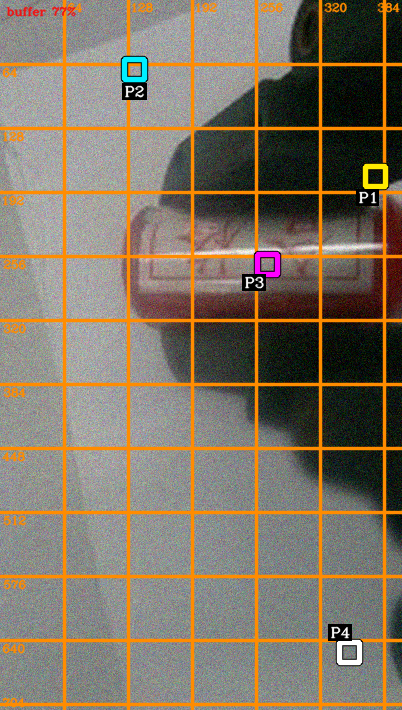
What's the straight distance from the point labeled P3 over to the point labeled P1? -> 2.0 cm
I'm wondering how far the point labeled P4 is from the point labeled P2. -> 13.6 cm
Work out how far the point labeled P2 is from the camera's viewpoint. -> 13.8 cm
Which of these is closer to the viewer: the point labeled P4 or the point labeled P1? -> The point labeled P1
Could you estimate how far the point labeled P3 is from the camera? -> 9.4 cm
